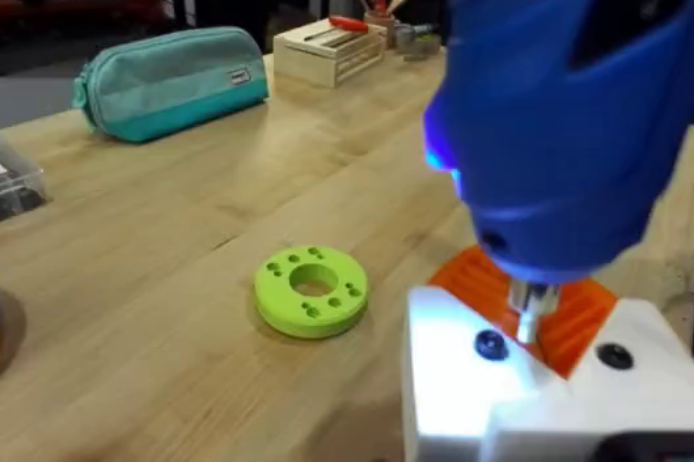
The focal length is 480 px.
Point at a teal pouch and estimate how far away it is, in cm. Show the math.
Pixel: (168, 77)
Edges: (77, 107), (262, 61)
Span in the image = √((262 − 77)² + (107 − 61)²) = 191 px
Real span ≈ 22.2 cm
Distance = focal length × real span / span in the image = 480 × 22.2 / 191 = 55.8 cm
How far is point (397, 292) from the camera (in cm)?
39.8
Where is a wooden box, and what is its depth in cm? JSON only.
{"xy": [337, 50], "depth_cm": 69.8}
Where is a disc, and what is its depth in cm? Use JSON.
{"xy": [310, 291], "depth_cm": 37.9}
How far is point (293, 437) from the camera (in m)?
0.29
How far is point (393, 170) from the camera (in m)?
0.55
